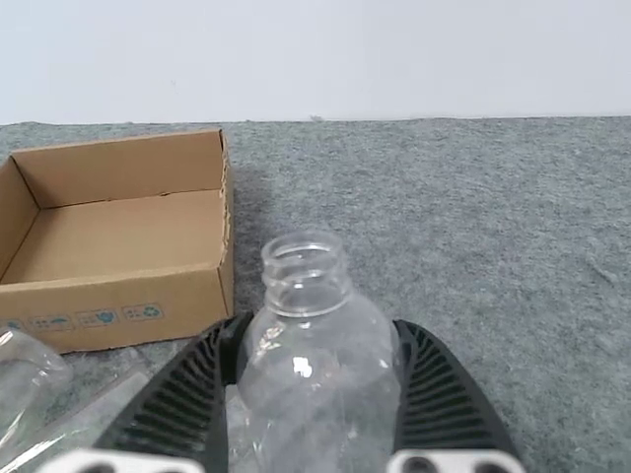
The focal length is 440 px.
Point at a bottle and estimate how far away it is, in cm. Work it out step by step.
Position in the image: (318, 381)
Edges: (241, 351), (398, 351)
Size in pixels = 398 - 241 = 157 px
Actual size ~ 4.1 cm
Distance = focal length * actual size / size in pixels = 440 * 4.1 / 157 = 11.5 cm
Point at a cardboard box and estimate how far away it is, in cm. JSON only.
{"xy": [116, 227], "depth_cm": 33.4}
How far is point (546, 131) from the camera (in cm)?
43.2
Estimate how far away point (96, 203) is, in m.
0.36
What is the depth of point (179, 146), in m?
0.34
